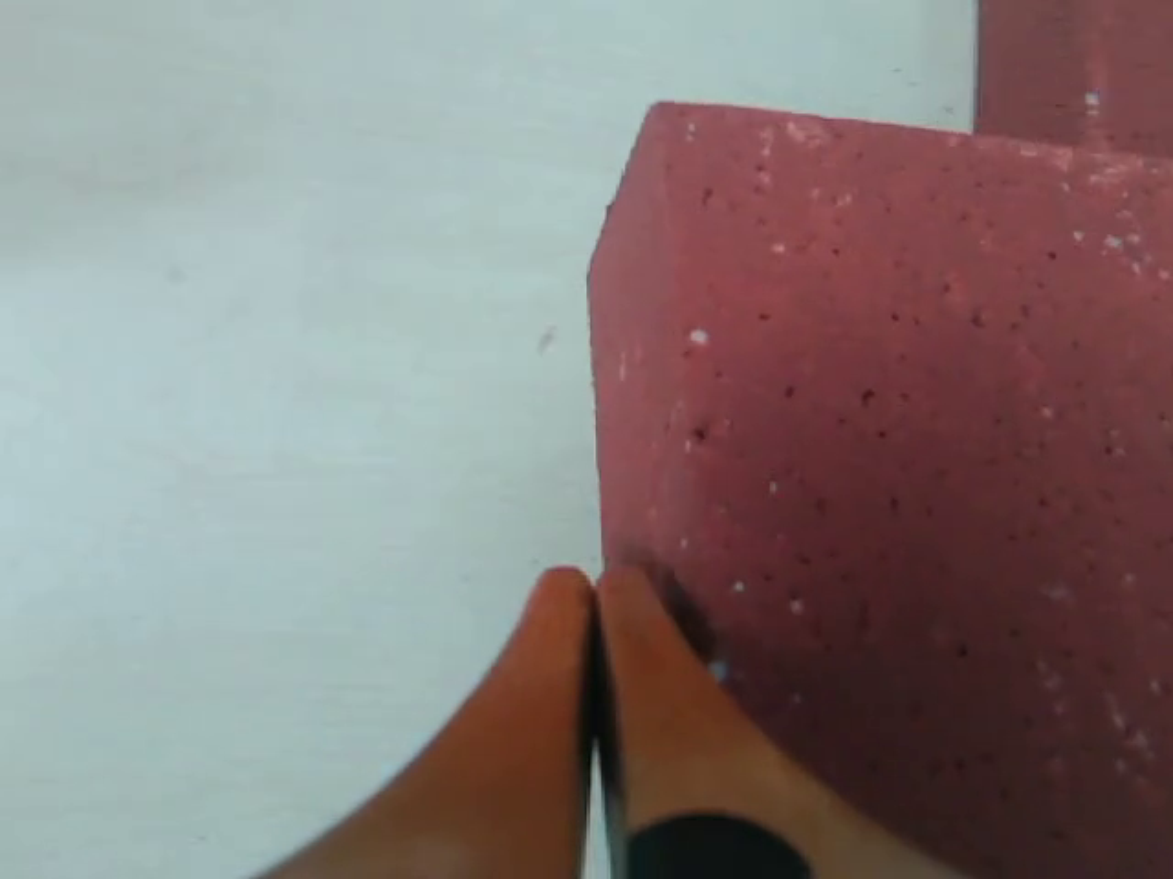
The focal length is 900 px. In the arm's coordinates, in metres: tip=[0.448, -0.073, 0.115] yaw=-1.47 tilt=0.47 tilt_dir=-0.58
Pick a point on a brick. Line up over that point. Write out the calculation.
Brick: pixel (1073, 72)
Where the gripper would land: (445, 517)
Offset right in the image ≈ 0.159 m
Offset up in the image ≈ 0.120 m
Image right, in the arm's axes = (cos(yaw), sin(yaw)) = (cos(-1.47), sin(-1.47)) = (0.101, -0.995)
Image up, in the arm's axes = (-sin(yaw), cos(yaw)) = (0.995, 0.101)
Move = offset right · image right + offset up · image up = 0.159 · (0.101, -0.995) + 0.120 · (0.995, 0.101) = (0.135, -0.146) m
Target = tip + move = (0.448, -0.073) + (0.135, -0.146) = (0.583, -0.219) m
Distance to move = √(0.135² + (-0.146)²) = 0.199 m
Lined up before moving (within 0.02 m)? 0.199 ≥ 0.02, so no
